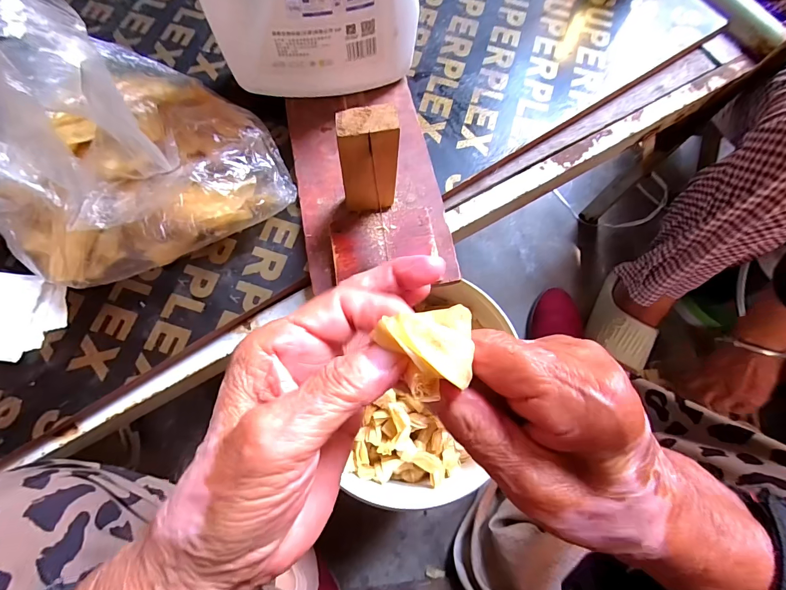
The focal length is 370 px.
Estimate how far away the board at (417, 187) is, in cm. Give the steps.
Endpoints: (409, 89), (443, 282)
Real size ≈ 14.9 cm
Apparent size = √((443 − 409)² + (282 − 89)²) = 196 px
Depth = focal length × real size ÷ apparent size = 370 × 14.9 ÷ 196 = 28.1 cm
